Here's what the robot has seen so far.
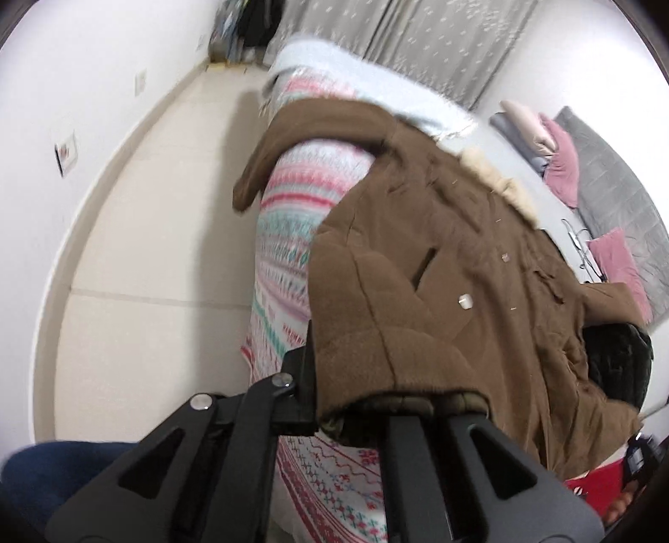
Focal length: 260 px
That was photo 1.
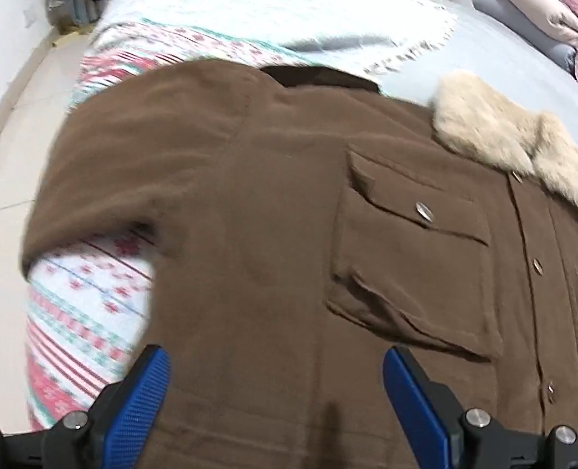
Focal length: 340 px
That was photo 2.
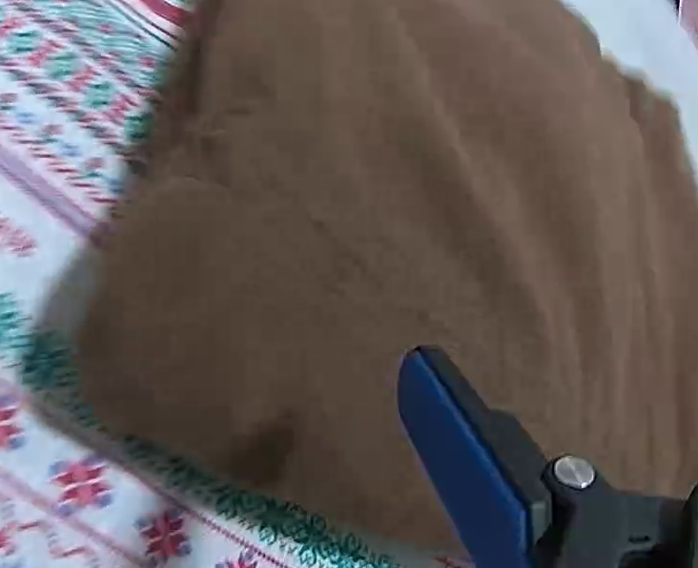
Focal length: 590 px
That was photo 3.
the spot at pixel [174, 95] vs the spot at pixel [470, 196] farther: The spot at pixel [470, 196].
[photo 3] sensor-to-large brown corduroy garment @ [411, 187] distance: 8.2 in.
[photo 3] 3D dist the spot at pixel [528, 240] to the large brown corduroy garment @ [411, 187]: 2.8 in.
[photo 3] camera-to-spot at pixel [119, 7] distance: 7.8 in.
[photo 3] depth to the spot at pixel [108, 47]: 7.3 in.
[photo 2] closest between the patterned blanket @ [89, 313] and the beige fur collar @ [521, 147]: The patterned blanket.
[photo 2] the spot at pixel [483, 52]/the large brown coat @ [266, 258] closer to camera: The large brown coat @ [266, 258].
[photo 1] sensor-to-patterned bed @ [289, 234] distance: 10.0 in.
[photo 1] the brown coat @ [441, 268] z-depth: 10.3 in.
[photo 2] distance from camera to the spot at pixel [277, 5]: 20.7 in.
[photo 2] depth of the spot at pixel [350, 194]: 8.8 in.
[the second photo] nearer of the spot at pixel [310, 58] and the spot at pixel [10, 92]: The spot at pixel [310, 58].
